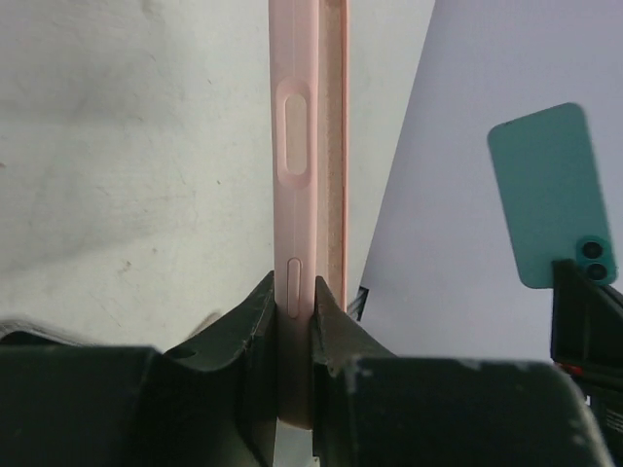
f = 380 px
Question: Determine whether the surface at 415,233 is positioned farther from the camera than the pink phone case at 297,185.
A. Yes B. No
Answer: A.

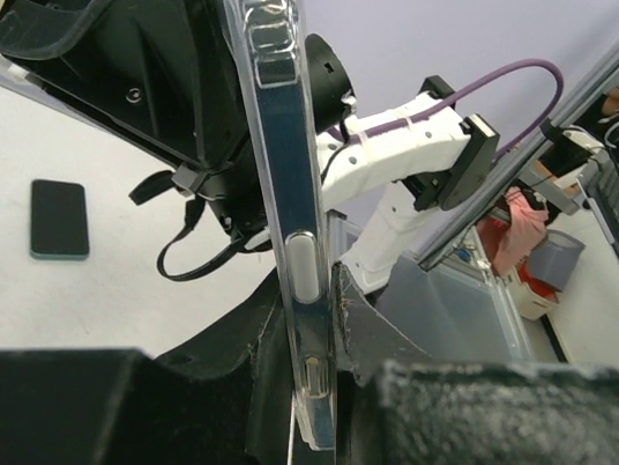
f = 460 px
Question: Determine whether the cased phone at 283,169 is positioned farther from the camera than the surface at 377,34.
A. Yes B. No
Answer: B.

